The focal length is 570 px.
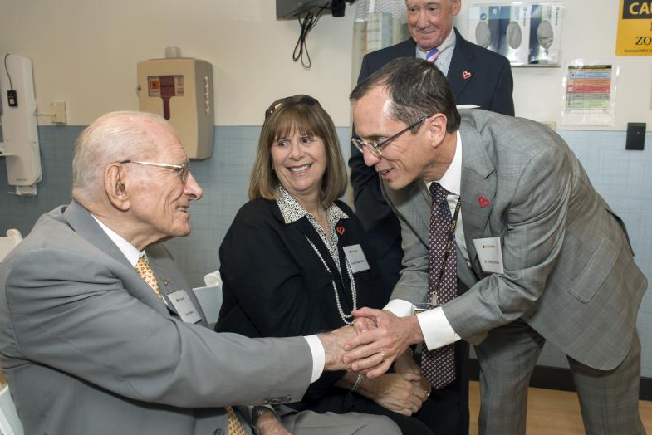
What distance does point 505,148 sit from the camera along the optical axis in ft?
4.72

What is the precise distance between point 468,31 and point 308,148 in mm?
1509

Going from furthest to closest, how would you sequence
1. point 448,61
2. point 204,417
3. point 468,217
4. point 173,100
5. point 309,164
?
1. point 173,100
2. point 448,61
3. point 309,164
4. point 468,217
5. point 204,417

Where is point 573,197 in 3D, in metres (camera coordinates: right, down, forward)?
(0.68, -0.05, 1.53)

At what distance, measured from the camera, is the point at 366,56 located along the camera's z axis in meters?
2.58

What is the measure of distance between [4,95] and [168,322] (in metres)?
3.66

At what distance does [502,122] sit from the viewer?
151 centimetres

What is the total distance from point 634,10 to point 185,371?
106 inches

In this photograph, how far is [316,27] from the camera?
10.7 feet

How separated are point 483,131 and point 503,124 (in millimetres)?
55

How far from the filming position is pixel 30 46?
4.02 meters

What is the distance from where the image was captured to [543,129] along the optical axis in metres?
1.53

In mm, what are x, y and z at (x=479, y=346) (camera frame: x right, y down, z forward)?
(485, 407, 1759)

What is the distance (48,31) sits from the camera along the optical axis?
3.94 m

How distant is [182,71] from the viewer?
3.37 meters

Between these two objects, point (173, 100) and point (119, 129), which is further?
point (173, 100)

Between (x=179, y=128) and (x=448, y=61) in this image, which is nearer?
(x=448, y=61)

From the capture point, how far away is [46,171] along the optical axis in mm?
4124

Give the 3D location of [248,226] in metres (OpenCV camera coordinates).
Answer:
(-0.23, 0.03, 1.72)

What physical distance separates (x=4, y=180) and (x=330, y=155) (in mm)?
3290

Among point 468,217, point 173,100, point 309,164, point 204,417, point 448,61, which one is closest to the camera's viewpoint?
point 204,417

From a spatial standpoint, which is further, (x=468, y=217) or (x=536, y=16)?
(x=536, y=16)

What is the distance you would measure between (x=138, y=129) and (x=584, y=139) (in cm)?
232
